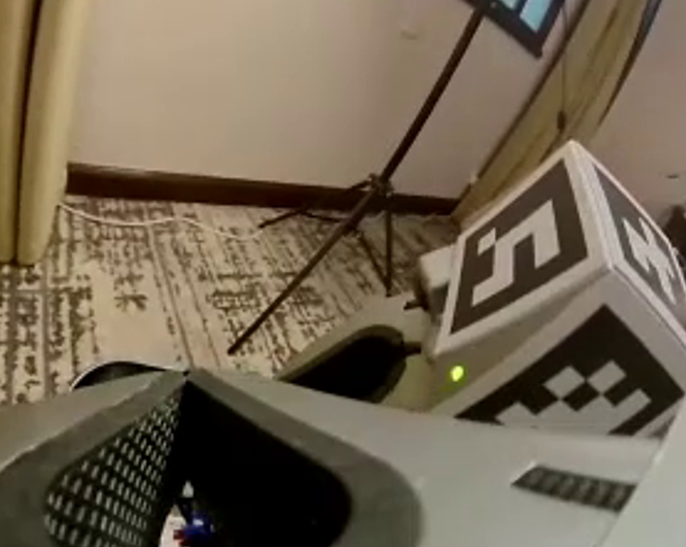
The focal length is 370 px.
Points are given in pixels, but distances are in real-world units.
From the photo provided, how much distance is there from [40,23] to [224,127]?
0.67 metres

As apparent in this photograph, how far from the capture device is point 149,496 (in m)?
0.09

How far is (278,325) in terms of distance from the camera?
1.01 metres

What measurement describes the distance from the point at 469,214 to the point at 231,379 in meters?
2.21

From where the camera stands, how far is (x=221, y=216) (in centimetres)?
116.4

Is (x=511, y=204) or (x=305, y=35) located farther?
(x=305, y=35)

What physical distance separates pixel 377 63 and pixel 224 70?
0.53 m

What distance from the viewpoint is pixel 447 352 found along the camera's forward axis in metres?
0.13

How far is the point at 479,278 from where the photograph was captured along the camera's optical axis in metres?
0.14

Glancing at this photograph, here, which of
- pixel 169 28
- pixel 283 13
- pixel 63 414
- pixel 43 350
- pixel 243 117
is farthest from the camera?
pixel 243 117

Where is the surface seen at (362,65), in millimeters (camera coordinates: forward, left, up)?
(1105, -100, 639)

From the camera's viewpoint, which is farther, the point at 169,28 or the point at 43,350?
the point at 169,28

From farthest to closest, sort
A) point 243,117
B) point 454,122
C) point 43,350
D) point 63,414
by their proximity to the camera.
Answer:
point 454,122 > point 243,117 > point 43,350 > point 63,414

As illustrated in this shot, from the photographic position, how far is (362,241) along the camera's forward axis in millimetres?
1535

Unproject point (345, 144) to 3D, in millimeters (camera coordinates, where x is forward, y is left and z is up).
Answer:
(1331, -26, 454)

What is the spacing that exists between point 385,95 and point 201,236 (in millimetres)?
795

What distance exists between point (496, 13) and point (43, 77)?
158.8 centimetres

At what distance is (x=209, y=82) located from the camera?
85.4 cm

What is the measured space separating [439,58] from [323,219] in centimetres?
74.2

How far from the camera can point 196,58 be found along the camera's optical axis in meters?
0.78

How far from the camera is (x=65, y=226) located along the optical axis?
0.77m

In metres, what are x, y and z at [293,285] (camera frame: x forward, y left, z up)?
(0.856, 0.107, -0.029)

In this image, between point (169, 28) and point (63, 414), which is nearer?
point (63, 414)
